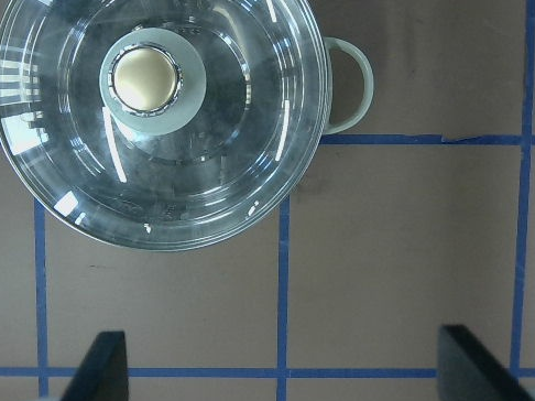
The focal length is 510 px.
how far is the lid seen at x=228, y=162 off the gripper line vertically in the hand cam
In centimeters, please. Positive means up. 2.2
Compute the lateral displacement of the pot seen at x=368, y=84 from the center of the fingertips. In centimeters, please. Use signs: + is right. 7.9
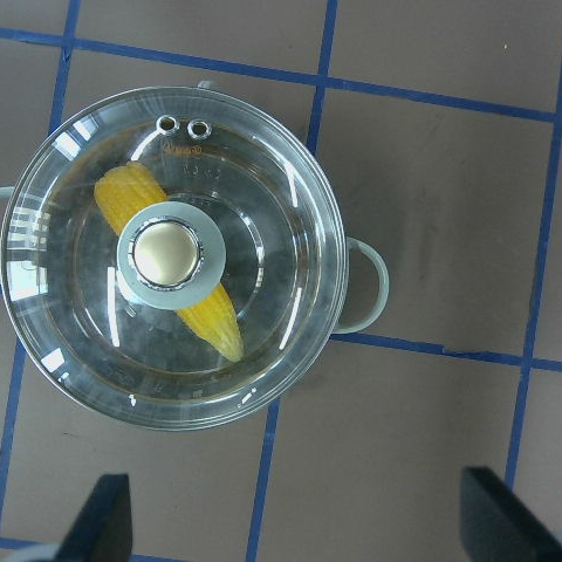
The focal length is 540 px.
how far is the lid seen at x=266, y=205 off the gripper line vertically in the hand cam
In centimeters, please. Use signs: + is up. 9.3
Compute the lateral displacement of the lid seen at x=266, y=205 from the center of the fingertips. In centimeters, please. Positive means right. -0.1
